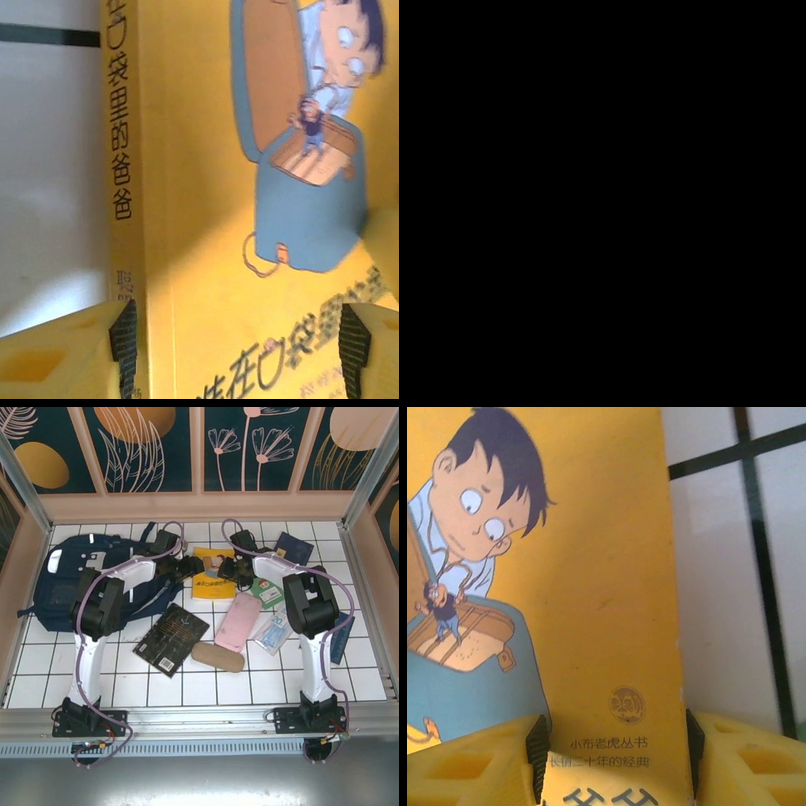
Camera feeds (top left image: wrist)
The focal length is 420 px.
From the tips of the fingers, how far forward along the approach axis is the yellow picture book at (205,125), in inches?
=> 1.3 in
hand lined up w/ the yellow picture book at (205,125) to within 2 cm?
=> no
